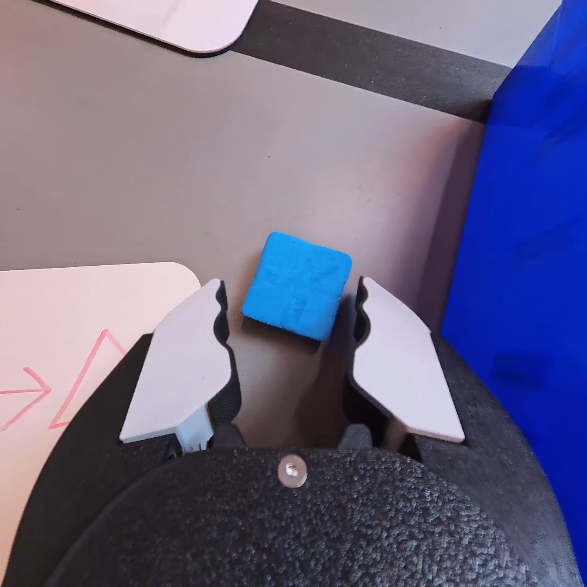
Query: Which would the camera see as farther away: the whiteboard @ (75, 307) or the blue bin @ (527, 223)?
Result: whiteboard
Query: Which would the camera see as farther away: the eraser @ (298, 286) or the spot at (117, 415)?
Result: eraser @ (298, 286)
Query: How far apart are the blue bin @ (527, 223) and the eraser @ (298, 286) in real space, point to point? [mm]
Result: 99
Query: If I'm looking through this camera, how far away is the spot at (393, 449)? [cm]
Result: 6.5
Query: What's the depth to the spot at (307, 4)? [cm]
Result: 18.3
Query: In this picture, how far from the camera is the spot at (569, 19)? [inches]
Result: 4.4
